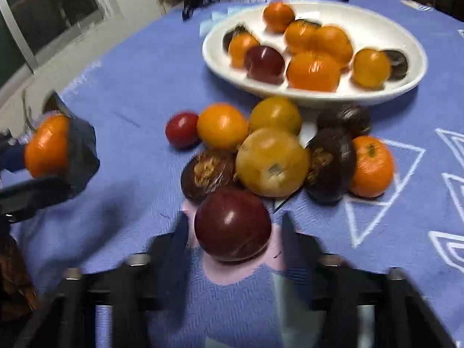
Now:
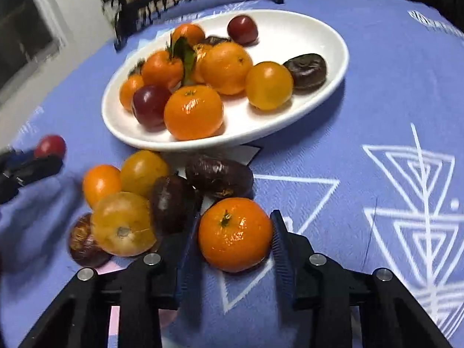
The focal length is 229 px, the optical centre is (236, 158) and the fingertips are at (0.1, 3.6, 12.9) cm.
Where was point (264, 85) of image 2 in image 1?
[369, 66]
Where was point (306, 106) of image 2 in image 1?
[400, 89]
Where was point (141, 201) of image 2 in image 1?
[296, 142]
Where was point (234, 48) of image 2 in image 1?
[339, 31]
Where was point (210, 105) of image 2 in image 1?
[332, 70]
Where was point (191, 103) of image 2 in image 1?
[316, 65]
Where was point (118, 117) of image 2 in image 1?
[224, 66]
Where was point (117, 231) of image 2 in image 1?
[271, 168]
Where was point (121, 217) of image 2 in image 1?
[283, 152]
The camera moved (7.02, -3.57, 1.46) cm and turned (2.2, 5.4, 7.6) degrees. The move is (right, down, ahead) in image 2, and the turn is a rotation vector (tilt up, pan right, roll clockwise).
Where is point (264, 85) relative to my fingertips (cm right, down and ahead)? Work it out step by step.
Same point in image 1: (369, 66)
Lens distortion: too large to triangulate
Estimated depth ~ 16.2 cm
Right of the camera ~ 2.1 cm
Down from the camera ~ -5.4 cm
Offset = (right, down, depth) - fingertips = (2.1, -5.4, 16.2) - (0.1, 3.6, 12.9) = (2.0, -9.0, 3.3) cm
Would closing now pinch that exact spot? no
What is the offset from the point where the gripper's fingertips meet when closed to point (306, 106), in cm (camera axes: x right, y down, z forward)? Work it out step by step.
Same point in image 1: (400, 89)
Lens distortion: too large to triangulate
Estimated depth ~ 13.7 cm
Right of the camera ~ 4.4 cm
Down from the camera ~ -3.3 cm
Offset = (right, down, depth) - fingertips = (4.4, -3.3, 13.7) - (0.1, 3.6, 12.9) = (4.3, -6.9, 0.8) cm
Would closing now pinch that exact spot? no
